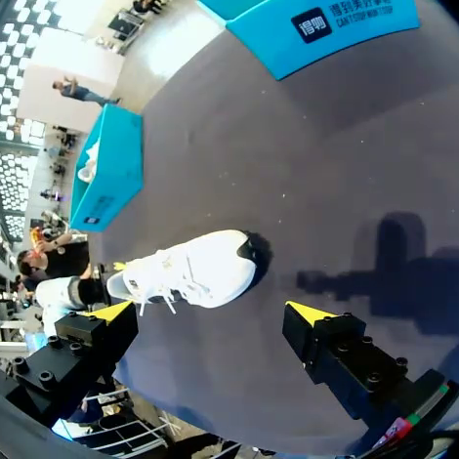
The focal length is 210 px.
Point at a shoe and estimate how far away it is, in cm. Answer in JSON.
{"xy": [207, 271], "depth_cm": 25.5}
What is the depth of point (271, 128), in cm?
27.8
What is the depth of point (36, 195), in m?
5.496
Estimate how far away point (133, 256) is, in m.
0.534
